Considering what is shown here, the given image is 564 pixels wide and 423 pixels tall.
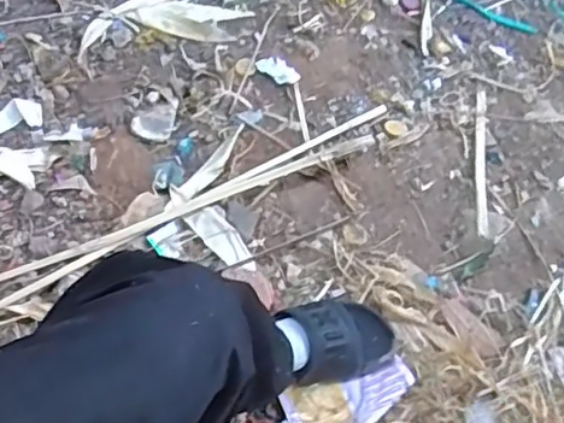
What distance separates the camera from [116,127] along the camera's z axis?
109.6 cm

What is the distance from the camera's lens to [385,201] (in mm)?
1089

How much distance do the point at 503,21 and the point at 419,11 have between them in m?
0.155

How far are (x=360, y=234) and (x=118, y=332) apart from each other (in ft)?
2.235

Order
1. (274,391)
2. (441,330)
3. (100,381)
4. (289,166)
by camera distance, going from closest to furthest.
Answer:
(100,381), (274,391), (441,330), (289,166)

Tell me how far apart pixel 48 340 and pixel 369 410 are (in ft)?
1.794

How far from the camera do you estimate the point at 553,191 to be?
1139mm

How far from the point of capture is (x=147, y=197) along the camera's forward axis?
1.008 metres

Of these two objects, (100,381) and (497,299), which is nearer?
(100,381)

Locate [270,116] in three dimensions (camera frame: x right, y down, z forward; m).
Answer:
(-0.021, -0.161, 1.150)

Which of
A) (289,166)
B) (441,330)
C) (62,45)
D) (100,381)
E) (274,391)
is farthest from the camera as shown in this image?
(62,45)

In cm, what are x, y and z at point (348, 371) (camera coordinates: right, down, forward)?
(8.6, 21.1, 90.5)

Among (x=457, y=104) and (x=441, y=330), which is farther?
(x=457, y=104)

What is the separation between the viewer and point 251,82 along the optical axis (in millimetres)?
1182

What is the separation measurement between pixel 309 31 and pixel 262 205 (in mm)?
387

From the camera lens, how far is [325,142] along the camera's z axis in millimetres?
1096

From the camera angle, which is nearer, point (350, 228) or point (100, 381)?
point (100, 381)

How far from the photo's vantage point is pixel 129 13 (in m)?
1.225

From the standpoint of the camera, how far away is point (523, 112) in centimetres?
120.7

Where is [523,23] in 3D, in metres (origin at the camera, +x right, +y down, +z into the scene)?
(0.444, -0.349, 1.323)

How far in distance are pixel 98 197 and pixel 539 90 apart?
0.781 meters

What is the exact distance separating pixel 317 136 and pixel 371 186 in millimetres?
123

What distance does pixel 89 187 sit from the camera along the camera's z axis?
3.347ft
